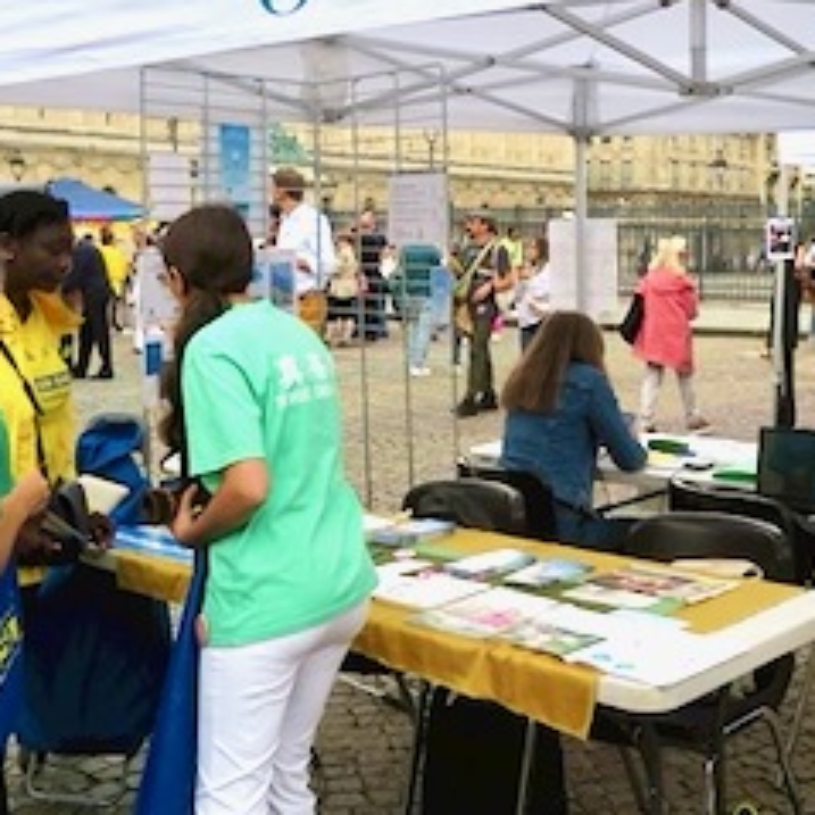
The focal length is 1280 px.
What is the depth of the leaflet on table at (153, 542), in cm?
394.3
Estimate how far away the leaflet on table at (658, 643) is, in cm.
288.7
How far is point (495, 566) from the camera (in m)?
3.755
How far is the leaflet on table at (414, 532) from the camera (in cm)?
427.3
